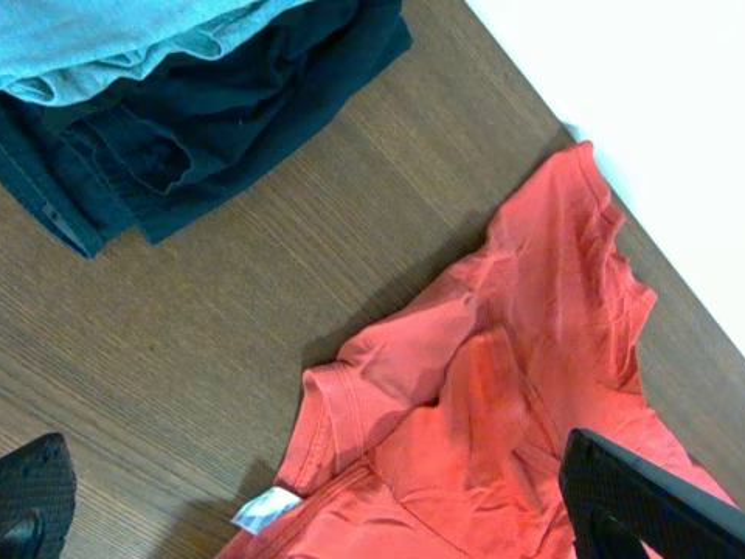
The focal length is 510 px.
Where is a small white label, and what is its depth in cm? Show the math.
Pixel: (277, 502)
Edges: (241, 526), (287, 493)
Size in pixels = sqrt((287 - 241)^2 + (526 - 493)^2) = 57 px
Real size: about 3.5 cm
Depth = focal length * real size / size in pixels = 510 * 3.5 / 57 = 31.3 cm
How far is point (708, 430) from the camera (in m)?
0.50
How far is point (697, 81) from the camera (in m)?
0.34
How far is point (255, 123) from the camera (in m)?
0.28
